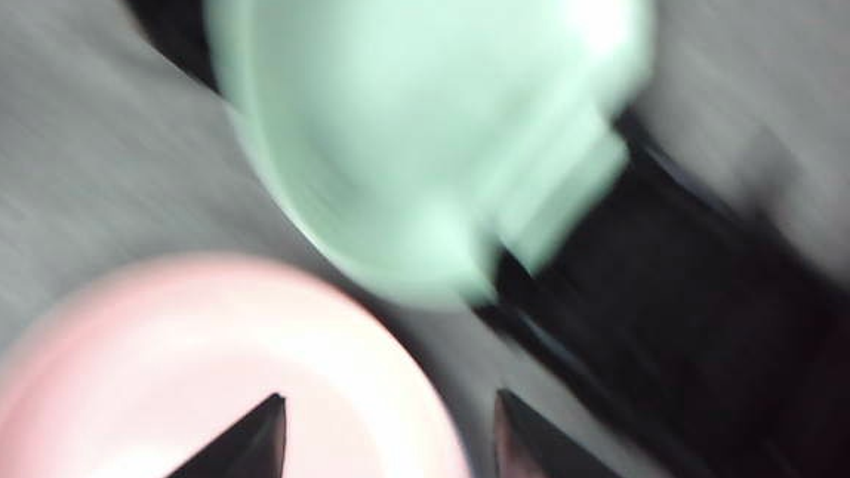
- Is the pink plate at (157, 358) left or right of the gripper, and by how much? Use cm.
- Left: 10.8 cm
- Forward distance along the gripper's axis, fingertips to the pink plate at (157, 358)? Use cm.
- 17.0 cm
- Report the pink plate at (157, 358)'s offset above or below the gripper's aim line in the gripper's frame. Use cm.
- Down: 8.7 cm
